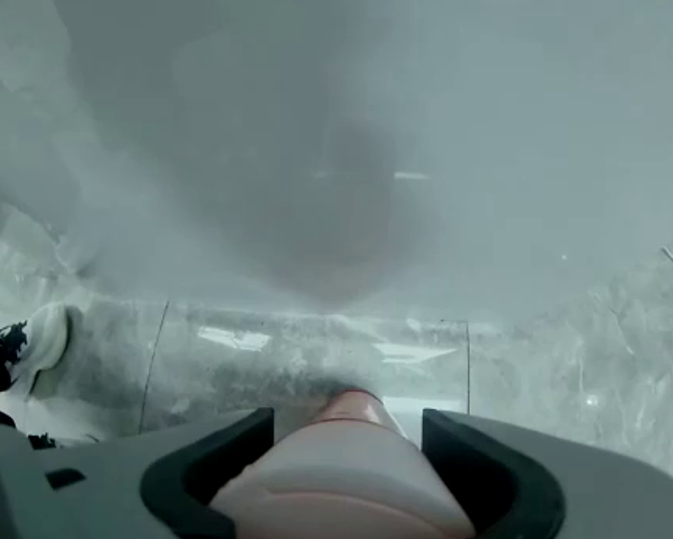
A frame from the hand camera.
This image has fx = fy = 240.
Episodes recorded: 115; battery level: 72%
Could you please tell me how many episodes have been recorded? 115 episodes
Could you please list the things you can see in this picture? Shoes, tiled floor, glossy pale surface, pinkish-white object, gripper parts
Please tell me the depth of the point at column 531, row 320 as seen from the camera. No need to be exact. Relative to the camera, the point at column 531, row 320 sits at a depth of 25 cm.
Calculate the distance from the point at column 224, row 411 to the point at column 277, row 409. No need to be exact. The point at column 224, row 411 and the point at column 277, row 409 sit about 7 cm from each other.
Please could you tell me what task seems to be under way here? A gripper seems to be holding or handling a rounded pinkish-white object, though the purpose isn't clear.
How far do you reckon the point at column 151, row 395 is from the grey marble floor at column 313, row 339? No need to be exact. Measured point to point, the point at column 151, row 395 and the grey marble floor at column 313, row 339 are 24 cm apart.
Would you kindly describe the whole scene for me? The camera looks down at a shiny, marbled grey tiled floor, with a large, smooth pale surface filling the upper part of the view. At the bottom, a rounded pinkish-white object sits between the dark-edged parts of the gripper. Part of a person's light-coloured footwear is visible at the left edge.
